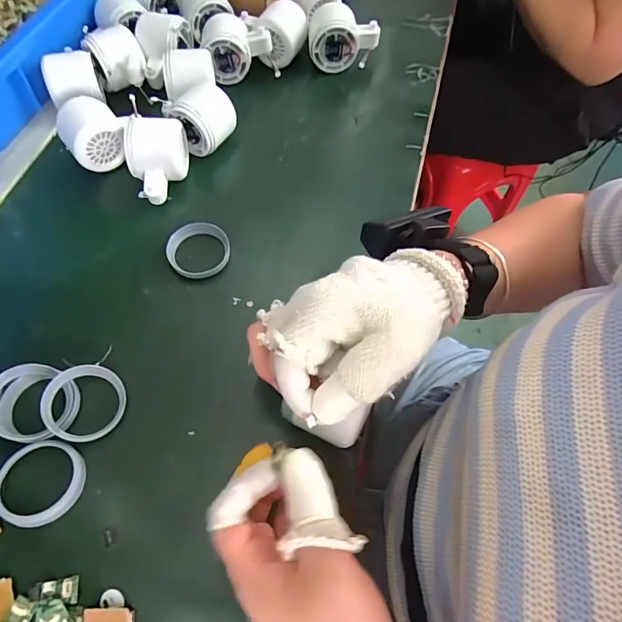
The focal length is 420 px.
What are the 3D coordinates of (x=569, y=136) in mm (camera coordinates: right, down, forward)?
(501, -341, 847)

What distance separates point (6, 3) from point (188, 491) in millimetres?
669

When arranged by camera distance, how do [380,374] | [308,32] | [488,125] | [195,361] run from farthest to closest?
[488,125], [308,32], [195,361], [380,374]

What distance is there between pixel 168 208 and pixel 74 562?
31.9cm

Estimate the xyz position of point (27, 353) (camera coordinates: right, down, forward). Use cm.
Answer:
(-24.4, 3.6, 34.4)

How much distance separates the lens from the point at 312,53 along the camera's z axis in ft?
1.713

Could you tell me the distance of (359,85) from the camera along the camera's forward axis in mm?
552

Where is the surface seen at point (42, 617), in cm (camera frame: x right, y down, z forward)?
(-17.6, 20.0, 26.0)

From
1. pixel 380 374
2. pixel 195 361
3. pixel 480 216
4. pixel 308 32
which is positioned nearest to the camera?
pixel 380 374

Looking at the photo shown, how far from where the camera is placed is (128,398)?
1.091ft

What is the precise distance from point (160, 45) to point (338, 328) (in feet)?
1.478

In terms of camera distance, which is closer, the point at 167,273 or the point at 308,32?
the point at 167,273

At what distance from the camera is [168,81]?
450mm

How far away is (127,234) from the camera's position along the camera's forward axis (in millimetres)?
412

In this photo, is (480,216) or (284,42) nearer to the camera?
(284,42)

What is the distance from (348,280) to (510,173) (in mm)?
896

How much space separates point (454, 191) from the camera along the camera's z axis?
103.2 centimetres

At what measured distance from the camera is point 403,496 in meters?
0.353

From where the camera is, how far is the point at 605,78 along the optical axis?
69.2 cm

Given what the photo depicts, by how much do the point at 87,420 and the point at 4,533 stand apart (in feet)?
0.292

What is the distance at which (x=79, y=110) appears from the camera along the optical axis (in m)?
0.405

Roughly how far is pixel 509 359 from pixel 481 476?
72mm

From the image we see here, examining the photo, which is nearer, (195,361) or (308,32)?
(195,361)
